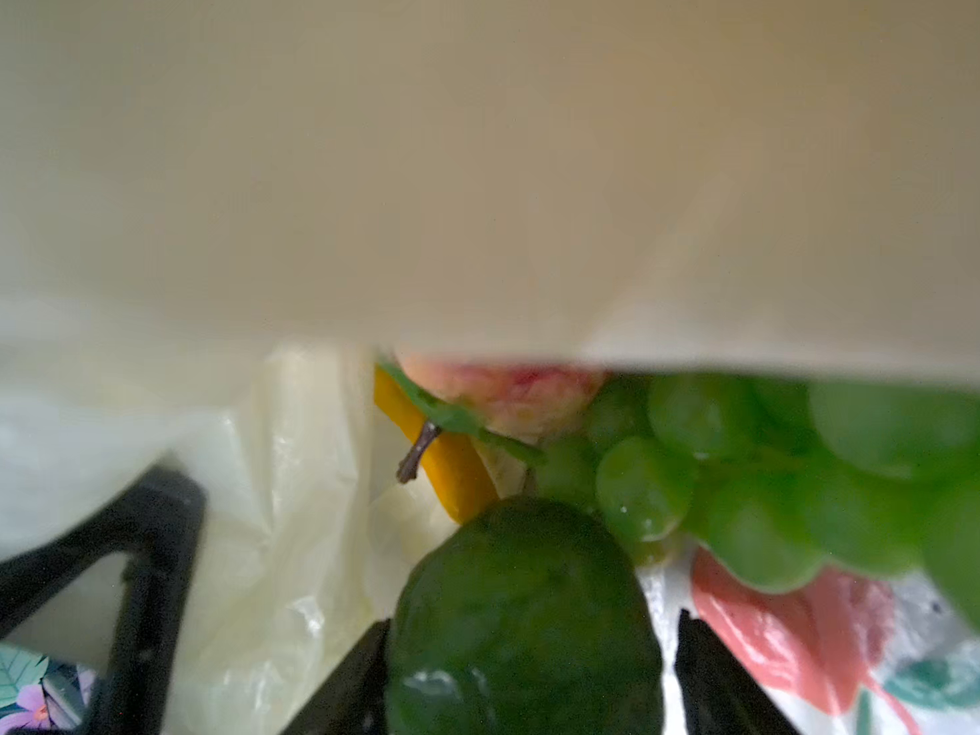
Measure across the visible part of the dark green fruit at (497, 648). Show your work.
Physical size ≈ 4.8 cm
Edge pixels: (388, 648), (659, 648)
Size in the image = 659 − 388 = 271 px
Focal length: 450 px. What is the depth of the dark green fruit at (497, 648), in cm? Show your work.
Depth = focal length × physical size / size in the image = 450 × 4.8 / 271 = 8.0 cm
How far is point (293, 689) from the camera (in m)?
0.10
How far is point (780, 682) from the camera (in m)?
0.10
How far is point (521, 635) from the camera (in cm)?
7.3
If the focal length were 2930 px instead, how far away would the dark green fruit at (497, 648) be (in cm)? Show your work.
Depth = focal length × physical size / size in the image = 2930 × 4.8 / 271 = 51.9 cm
